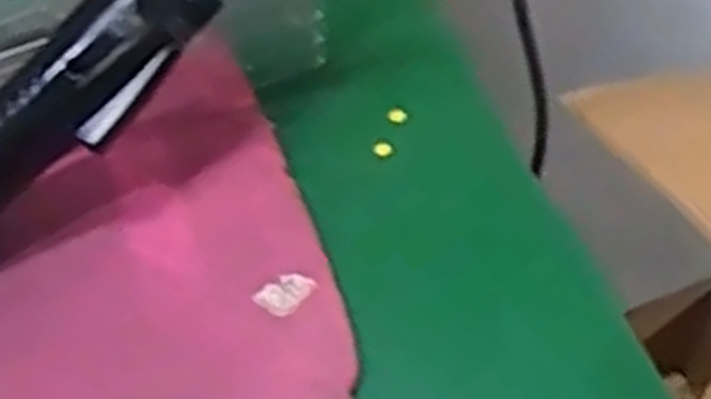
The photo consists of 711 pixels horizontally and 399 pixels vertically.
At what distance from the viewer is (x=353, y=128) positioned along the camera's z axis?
52.4cm

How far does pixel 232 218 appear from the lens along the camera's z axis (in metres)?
0.49

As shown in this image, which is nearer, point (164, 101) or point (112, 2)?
point (112, 2)

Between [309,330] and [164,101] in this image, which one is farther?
[164,101]

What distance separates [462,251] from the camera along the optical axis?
49.4cm

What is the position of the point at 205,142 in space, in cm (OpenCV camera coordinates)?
(-6.6, -2.5, 51.1)

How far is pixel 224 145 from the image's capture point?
51.1cm

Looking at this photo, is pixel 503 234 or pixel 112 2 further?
pixel 503 234

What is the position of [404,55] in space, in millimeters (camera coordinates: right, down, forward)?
(23, -68, 555)

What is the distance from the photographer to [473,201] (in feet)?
1.67

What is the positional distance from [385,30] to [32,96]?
189mm

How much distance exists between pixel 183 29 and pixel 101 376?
13.8 centimetres

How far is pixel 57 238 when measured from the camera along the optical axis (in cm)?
48.3

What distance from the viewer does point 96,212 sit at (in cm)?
48.9

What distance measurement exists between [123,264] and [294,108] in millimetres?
116

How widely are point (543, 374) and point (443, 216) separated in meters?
0.08

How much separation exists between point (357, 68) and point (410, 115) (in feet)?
0.12

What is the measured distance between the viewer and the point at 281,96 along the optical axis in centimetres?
54.0

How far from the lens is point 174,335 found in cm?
45.4

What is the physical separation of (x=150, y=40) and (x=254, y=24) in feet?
0.24

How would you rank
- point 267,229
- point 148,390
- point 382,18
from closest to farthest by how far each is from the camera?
point 148,390 → point 267,229 → point 382,18

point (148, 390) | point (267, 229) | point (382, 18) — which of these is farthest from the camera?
point (382, 18)

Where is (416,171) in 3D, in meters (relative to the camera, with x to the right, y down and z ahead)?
(0.027, -0.013, 0.515)
